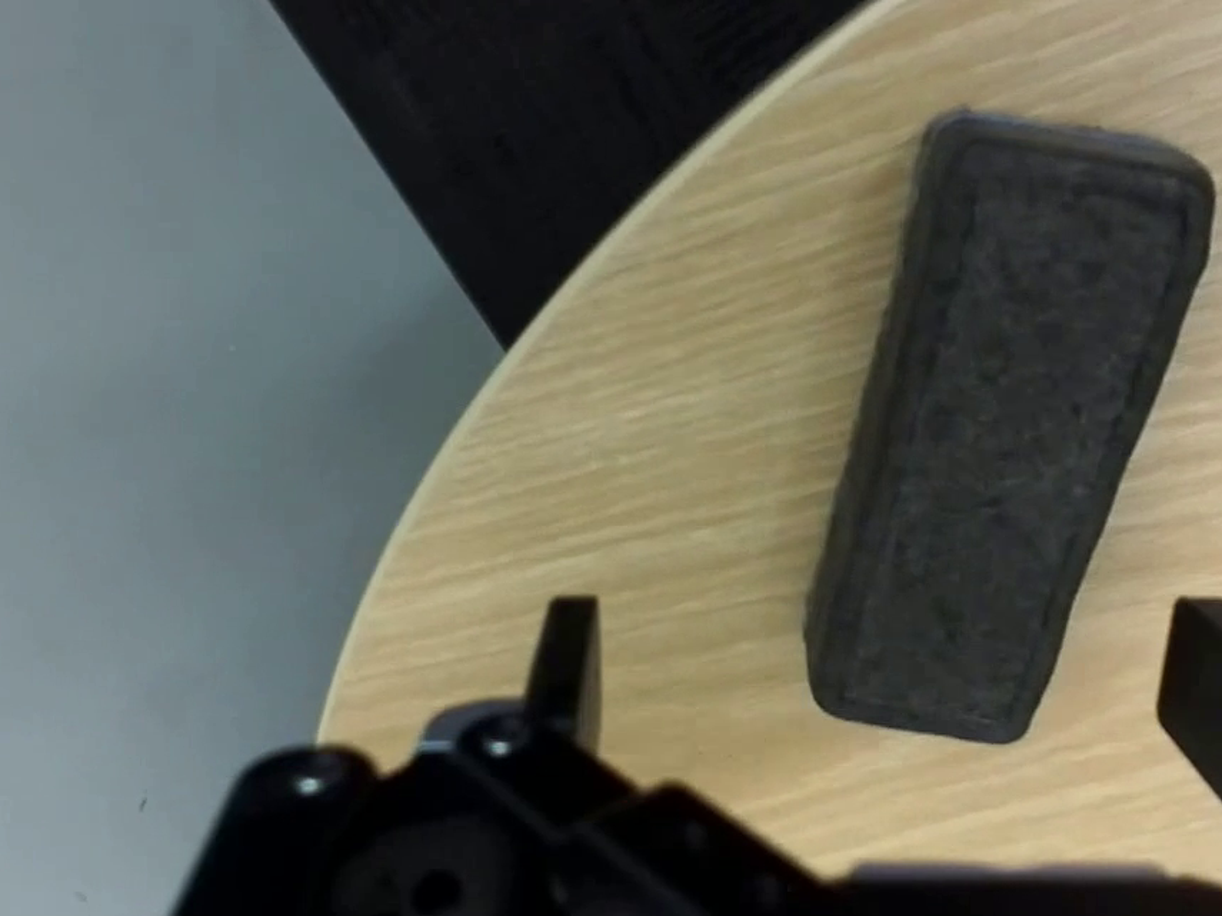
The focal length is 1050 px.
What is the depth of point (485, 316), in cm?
95.5
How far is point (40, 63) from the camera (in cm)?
57.1
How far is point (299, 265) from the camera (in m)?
0.709
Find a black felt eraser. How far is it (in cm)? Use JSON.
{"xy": [1056, 230], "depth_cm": 18.2}
